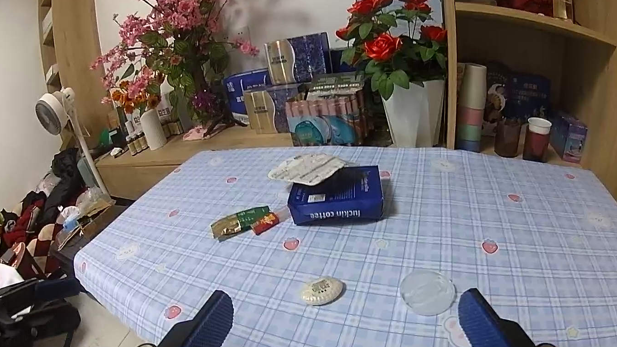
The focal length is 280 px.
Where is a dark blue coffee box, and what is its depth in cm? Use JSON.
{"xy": [339, 195], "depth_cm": 44.7}
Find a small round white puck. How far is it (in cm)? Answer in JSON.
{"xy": [322, 291], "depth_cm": 33.1}
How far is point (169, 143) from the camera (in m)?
1.14
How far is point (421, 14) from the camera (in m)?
0.49
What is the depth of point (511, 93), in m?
0.70
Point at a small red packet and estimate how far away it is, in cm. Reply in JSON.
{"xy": [266, 224], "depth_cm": 45.7}
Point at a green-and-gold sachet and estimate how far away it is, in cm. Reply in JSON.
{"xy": [239, 221], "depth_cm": 46.0}
